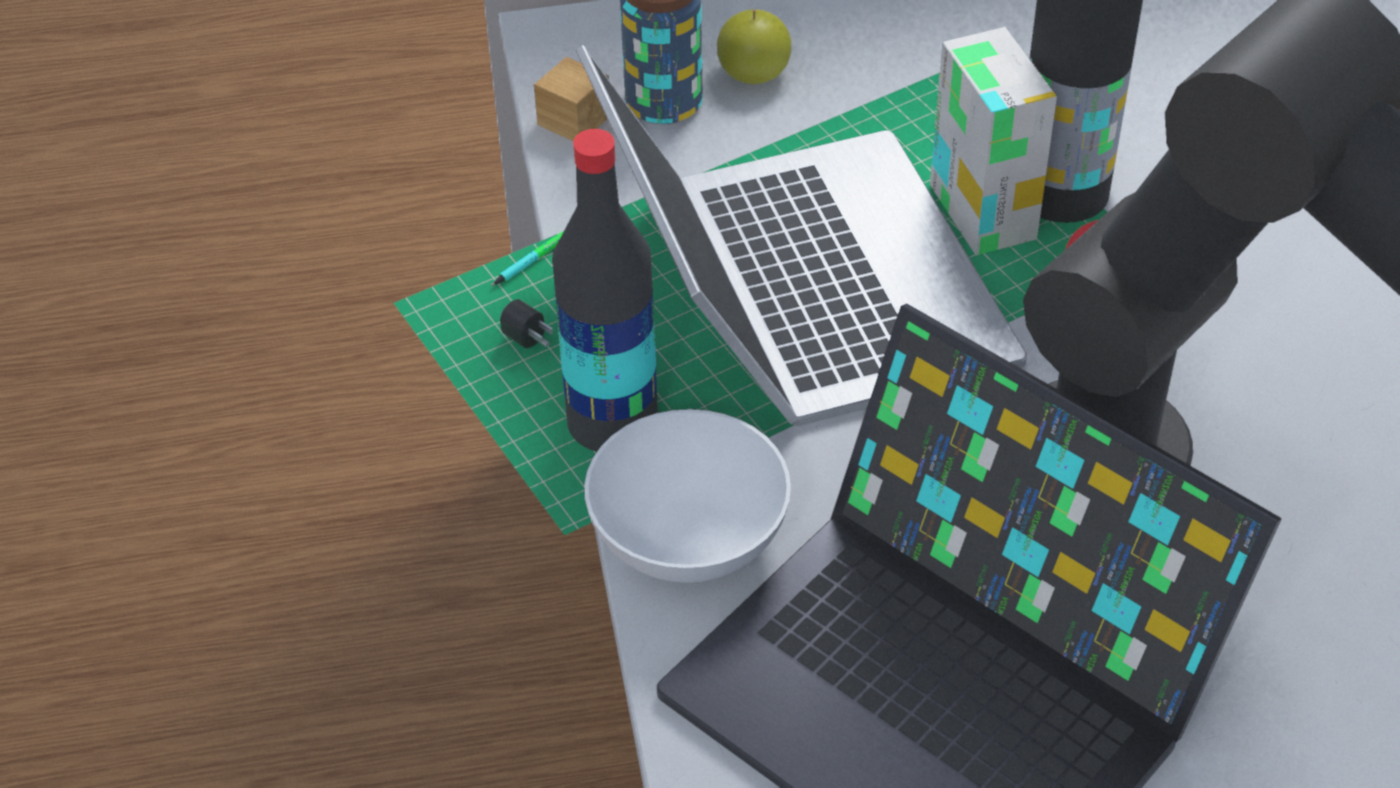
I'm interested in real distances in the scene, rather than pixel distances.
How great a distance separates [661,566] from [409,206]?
1518mm

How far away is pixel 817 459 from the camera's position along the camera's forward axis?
1.73 meters

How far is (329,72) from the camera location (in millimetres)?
3202

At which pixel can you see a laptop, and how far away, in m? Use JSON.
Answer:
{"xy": [982, 595], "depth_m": 1.598}

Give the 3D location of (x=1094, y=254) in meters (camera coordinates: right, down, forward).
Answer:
(0.284, -0.100, 1.524)

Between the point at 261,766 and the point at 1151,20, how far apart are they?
125.6 cm

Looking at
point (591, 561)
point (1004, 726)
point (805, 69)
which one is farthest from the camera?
point (591, 561)

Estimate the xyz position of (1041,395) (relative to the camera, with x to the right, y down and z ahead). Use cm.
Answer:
(24.5, 0.1, 151.9)

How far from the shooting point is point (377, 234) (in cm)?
295.8

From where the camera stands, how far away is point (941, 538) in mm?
1607

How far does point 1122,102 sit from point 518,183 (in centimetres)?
78.1

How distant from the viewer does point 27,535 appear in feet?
8.54

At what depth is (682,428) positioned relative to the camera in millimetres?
1693

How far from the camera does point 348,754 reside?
7.813 feet

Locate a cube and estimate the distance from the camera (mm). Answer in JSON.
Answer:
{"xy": [567, 100], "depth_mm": 1962}

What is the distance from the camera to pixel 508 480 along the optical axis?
265.1cm

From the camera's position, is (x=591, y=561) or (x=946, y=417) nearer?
(x=946, y=417)

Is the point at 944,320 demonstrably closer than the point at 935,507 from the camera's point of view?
No

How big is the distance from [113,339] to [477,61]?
731 mm
